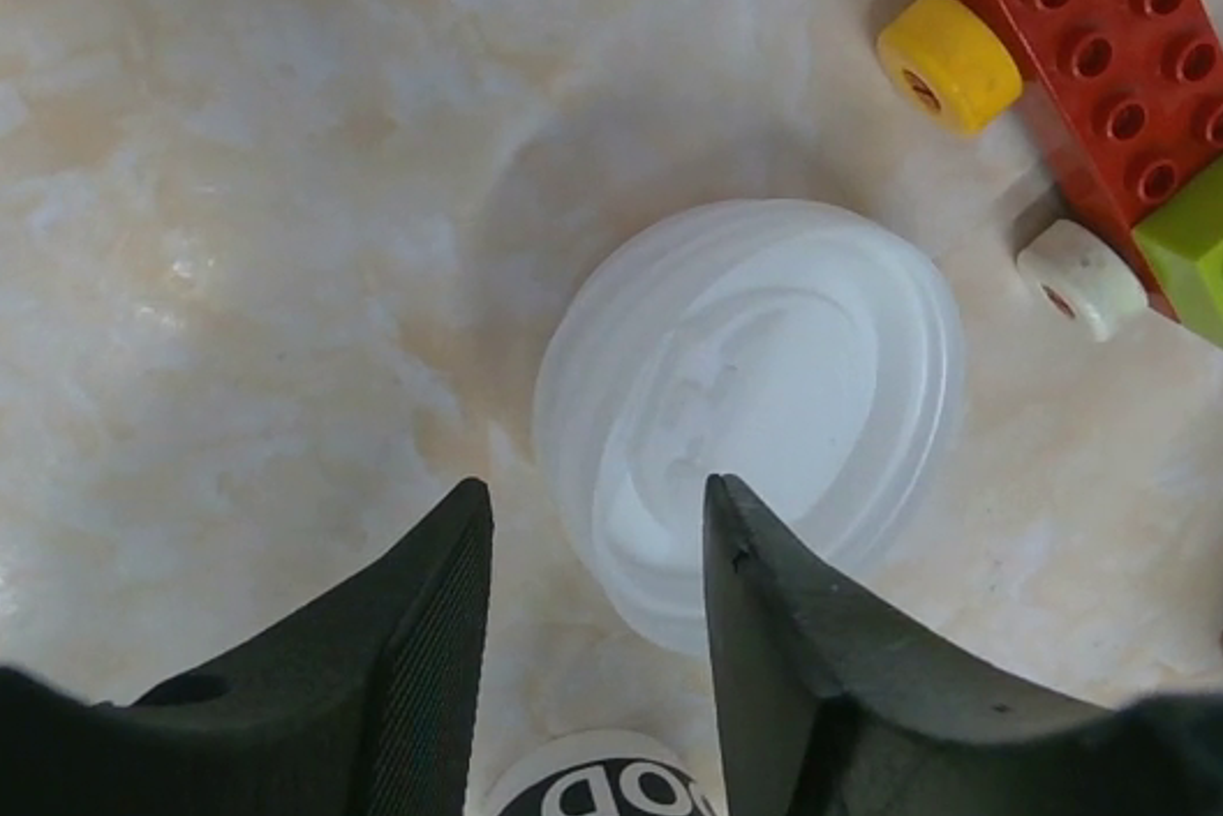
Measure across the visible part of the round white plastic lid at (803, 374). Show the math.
Actual size ~ 9.0 cm
Edge pixels: (558, 502), (952, 297)
Size in the image = sqrt((952 - 558)**2 + (502 - 297)**2) = 444 px
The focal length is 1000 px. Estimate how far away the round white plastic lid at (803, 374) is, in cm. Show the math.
Depth = focal length * actual size / size in the image = 1000 * 9.0 / 444 = 20.3 cm
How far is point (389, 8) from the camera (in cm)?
17.7
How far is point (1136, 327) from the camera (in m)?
0.25
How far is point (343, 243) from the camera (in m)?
0.20
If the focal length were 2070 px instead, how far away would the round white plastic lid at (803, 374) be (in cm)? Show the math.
Depth = focal length * actual size / size in the image = 2070 * 9.0 / 444 = 42.0 cm
